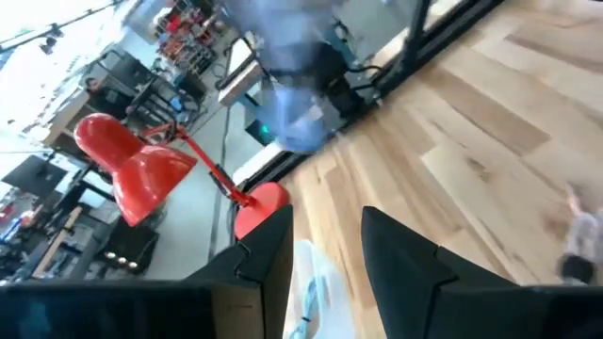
Q1. How far forward until the jaws are level with the red lamp at column 147, row 168 in cm? Roughly is fine. Digits only.
A1. 27

Q2. Left or right: where is the red lamp at column 147, row 168 relative to the jaws?
A2. left

Q3. How far would my fingertips travel in a straight line to get to the white bin at column 330, row 325 in cm? Roughly is fine. Digits only.
A3. 36

